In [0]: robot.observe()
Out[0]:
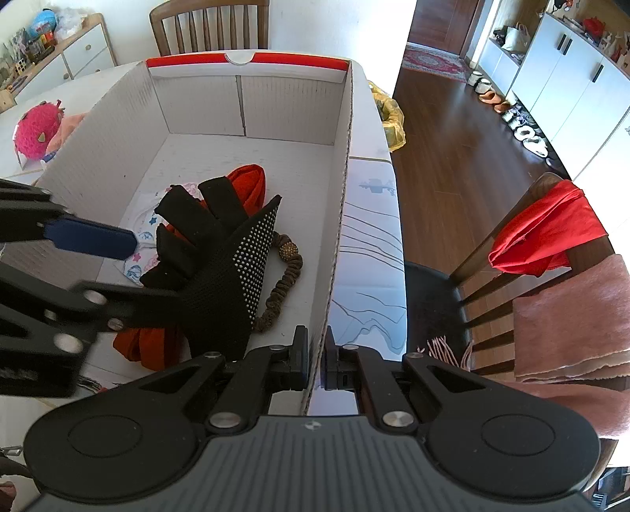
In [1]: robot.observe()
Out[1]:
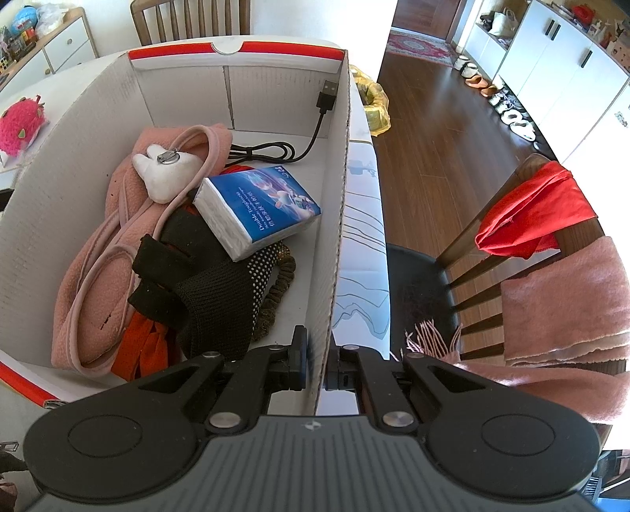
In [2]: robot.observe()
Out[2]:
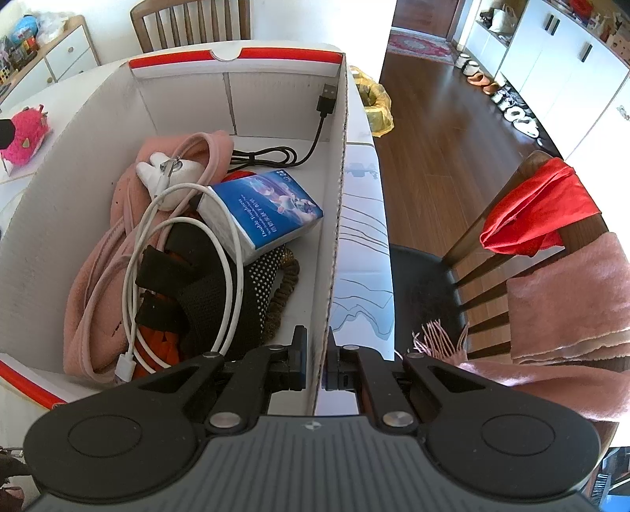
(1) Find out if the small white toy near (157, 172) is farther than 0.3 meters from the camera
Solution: No
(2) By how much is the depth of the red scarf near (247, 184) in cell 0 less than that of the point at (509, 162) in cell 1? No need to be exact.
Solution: 1.15 meters
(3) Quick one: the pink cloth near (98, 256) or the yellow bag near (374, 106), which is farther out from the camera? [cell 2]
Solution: The yellow bag
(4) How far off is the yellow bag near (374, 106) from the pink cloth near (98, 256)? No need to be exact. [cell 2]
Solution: 1.18 meters
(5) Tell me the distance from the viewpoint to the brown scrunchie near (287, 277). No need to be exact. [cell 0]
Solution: 0.23 meters
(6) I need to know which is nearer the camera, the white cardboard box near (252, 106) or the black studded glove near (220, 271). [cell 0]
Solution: The black studded glove
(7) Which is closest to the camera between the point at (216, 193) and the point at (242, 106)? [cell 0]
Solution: The point at (216, 193)
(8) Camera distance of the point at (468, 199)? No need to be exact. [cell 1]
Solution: 1.21 meters
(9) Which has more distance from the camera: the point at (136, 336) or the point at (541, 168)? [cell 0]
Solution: The point at (541, 168)
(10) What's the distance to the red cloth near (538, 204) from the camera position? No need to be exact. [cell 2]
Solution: 0.31 meters
